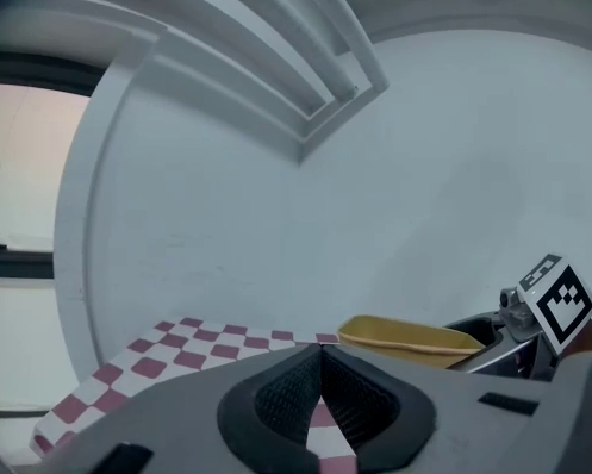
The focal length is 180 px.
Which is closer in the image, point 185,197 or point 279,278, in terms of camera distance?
point 185,197

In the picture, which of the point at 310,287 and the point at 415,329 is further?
the point at 310,287

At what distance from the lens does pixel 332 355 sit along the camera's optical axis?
8.0 centimetres

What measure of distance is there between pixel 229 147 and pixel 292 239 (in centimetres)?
58.1

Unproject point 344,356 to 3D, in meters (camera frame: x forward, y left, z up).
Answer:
(0.077, -0.024, -0.061)

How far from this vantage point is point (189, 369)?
358mm

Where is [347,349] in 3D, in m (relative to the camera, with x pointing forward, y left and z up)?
(0.087, -0.028, -0.064)

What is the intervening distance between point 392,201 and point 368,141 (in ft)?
1.138

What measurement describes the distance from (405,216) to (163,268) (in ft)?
3.195

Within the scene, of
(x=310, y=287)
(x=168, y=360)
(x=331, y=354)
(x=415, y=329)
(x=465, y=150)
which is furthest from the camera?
(x=310, y=287)

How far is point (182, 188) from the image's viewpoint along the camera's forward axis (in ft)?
2.150

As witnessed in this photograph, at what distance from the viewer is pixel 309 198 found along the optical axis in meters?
1.003

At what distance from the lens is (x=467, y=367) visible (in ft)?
0.284

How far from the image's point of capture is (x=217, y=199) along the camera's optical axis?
765mm

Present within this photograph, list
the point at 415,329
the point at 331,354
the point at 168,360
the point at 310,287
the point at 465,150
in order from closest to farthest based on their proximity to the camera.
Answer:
1. the point at 331,354
2. the point at 415,329
3. the point at 168,360
4. the point at 465,150
5. the point at 310,287

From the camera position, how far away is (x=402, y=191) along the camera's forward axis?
2.191 feet

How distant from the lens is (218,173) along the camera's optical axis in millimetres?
757

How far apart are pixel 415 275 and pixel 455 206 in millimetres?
311

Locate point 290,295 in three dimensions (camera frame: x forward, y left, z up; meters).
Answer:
(1.011, 0.039, -0.342)

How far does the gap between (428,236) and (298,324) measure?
2.629 feet

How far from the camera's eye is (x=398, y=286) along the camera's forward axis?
63.0cm

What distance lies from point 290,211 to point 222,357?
0.831 meters

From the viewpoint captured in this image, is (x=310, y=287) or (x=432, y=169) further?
(x=310, y=287)
